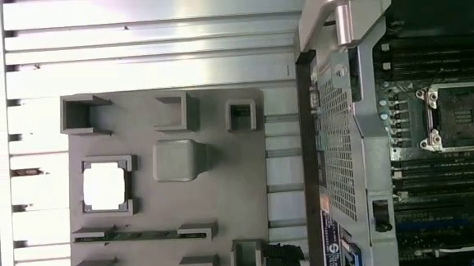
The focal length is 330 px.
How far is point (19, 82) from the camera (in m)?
0.367
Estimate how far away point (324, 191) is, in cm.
32.5
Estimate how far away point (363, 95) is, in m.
0.219
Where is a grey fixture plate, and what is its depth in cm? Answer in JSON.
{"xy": [227, 195], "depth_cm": 36.2}
